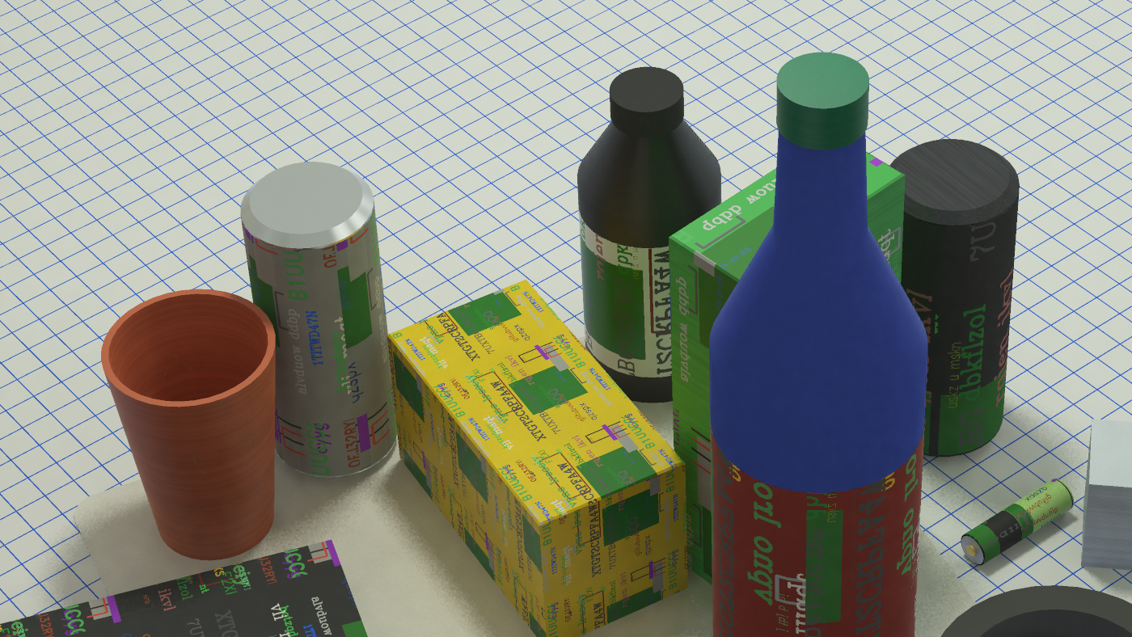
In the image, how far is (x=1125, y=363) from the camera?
4.463 ft

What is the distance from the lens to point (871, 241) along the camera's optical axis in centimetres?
106.7

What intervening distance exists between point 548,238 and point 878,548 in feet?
1.168

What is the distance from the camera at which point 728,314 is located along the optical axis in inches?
42.92

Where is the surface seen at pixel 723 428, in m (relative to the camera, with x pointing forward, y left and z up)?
(1.105, -0.055, -0.038)

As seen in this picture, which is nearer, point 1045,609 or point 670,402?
point 1045,609

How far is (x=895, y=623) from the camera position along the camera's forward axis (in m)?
1.160

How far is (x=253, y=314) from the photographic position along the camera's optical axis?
1.263 m

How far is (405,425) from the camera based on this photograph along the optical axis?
1308 millimetres

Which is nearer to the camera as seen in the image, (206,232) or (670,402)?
(670,402)

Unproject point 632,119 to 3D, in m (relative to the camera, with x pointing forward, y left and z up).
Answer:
(1.270, -0.027, 0.080)

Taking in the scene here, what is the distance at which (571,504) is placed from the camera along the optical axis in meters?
1.208

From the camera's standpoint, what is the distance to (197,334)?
1.282 meters

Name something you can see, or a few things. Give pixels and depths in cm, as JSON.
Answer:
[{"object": "cup", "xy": [204, 440], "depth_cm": 123.8}, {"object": "can", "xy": [960, 284], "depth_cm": 125.3}]

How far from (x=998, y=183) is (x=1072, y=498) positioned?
0.138 meters

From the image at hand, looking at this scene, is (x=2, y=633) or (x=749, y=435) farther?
(x=2, y=633)

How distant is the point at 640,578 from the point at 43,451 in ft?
0.898

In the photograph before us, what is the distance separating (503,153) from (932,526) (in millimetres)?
309
